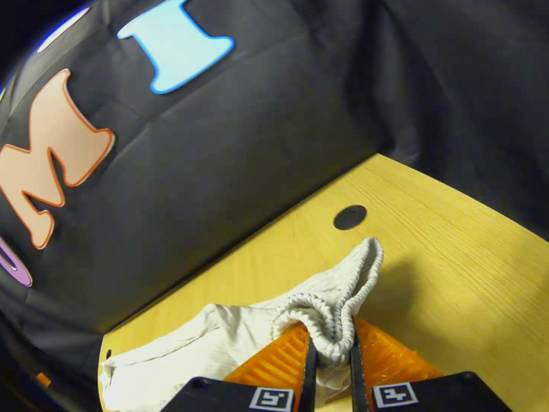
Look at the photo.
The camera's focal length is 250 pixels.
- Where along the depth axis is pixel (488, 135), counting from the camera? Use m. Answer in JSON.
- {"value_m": 0.356}
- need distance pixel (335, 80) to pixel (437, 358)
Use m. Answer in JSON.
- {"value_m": 0.481}
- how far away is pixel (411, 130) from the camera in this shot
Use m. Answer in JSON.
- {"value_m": 0.423}
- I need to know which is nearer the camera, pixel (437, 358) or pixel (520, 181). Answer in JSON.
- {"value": "pixel (437, 358)"}
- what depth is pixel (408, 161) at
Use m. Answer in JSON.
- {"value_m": 0.447}
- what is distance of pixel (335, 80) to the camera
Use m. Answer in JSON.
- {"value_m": 0.378}
